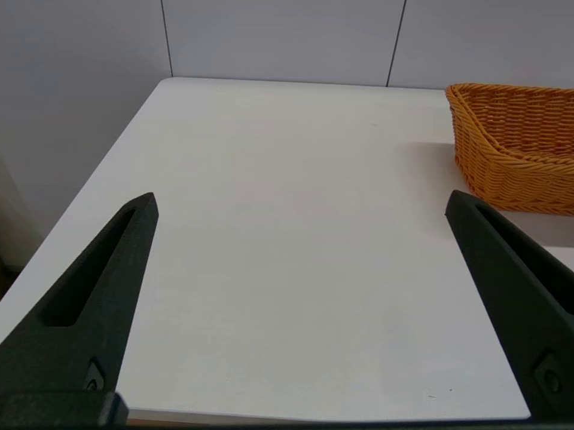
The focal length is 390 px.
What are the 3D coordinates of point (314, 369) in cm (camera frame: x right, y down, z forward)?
(2.1, 11.8, 29.1)

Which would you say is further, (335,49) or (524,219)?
(335,49)

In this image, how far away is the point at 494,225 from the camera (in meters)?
0.105

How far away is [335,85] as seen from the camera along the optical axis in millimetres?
731

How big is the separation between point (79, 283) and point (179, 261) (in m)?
0.294

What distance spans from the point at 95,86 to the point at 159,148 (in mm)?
334

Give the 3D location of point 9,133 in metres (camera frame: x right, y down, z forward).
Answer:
(-0.595, -0.175, 0.809)

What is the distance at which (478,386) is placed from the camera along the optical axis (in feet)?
0.952

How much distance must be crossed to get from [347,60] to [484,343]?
55.9 centimetres

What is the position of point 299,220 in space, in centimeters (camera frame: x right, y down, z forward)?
(1.3, 0.6, 42.8)

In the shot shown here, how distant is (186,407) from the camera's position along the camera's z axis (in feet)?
0.865

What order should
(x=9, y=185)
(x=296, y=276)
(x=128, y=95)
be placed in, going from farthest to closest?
(x=9, y=185), (x=128, y=95), (x=296, y=276)

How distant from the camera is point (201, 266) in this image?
14.43 inches

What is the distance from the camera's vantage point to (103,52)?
2.293 ft

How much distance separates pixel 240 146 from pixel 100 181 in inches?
7.41

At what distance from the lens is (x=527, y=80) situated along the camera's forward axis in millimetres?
741

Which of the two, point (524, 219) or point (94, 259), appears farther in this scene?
point (524, 219)

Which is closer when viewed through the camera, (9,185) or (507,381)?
(507,381)

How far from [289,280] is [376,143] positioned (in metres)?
0.300

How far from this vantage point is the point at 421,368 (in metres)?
0.298

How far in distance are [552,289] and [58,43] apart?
2.734ft

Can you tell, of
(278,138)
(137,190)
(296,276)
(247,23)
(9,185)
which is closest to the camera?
(296,276)

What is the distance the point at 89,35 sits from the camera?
2.230ft
